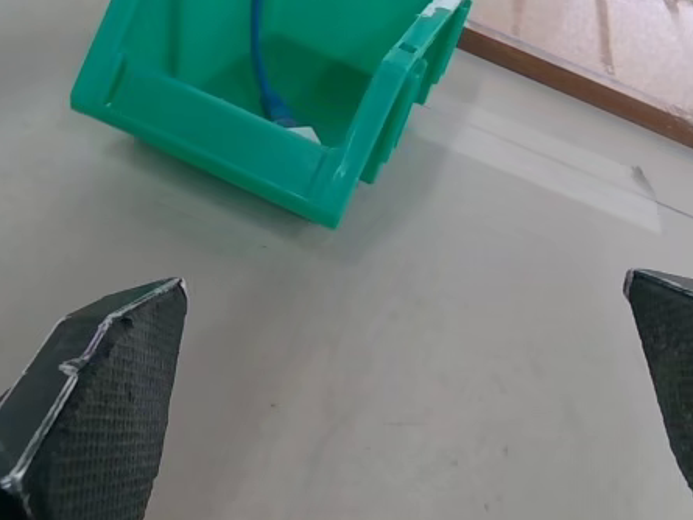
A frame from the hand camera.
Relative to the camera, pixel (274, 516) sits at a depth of 16.8 cm.
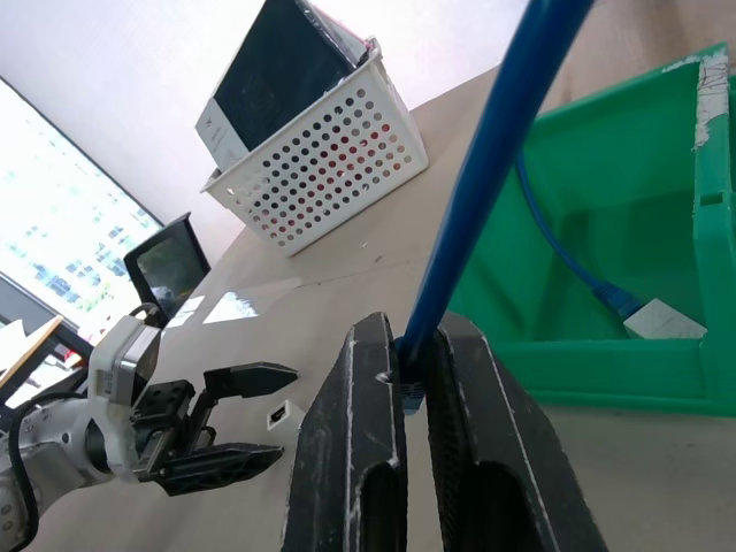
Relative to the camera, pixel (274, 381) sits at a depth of 35.8 cm.
